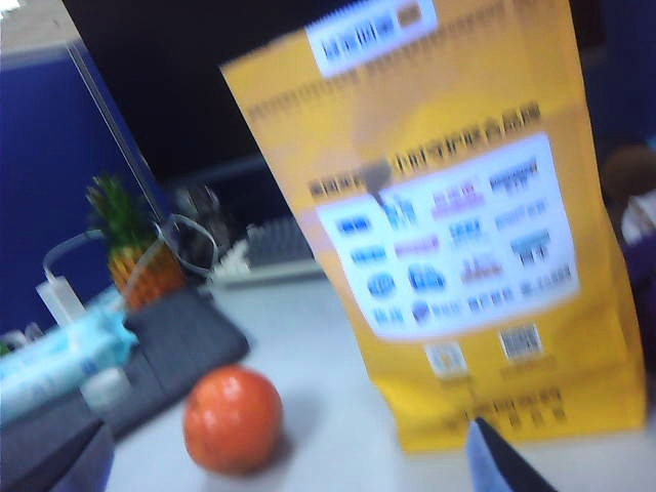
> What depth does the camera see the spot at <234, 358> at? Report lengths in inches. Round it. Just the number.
21
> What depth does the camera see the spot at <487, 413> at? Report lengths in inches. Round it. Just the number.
11
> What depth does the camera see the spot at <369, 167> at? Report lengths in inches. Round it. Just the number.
9
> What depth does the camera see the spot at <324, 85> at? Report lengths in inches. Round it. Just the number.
8
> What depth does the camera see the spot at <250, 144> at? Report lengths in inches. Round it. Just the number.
25
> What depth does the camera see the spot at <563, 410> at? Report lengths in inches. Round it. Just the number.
11
